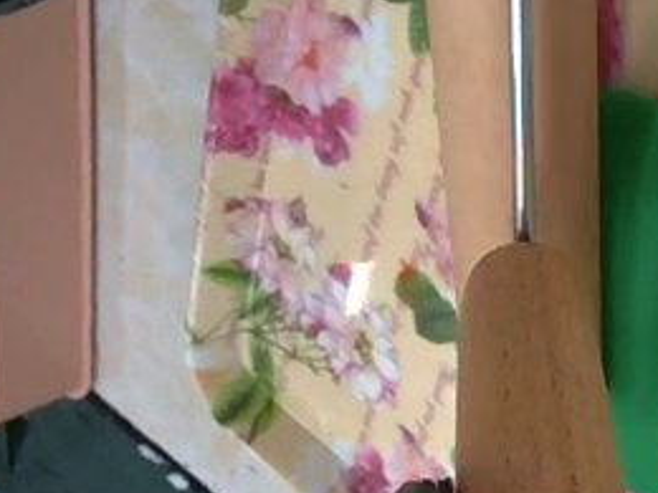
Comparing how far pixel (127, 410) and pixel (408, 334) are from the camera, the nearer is pixel (408, 334).
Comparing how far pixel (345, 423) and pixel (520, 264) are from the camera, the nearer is pixel (520, 264).
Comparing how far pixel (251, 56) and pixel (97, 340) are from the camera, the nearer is pixel (251, 56).
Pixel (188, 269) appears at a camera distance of 376 mm.
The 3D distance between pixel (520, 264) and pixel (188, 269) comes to 208 mm.
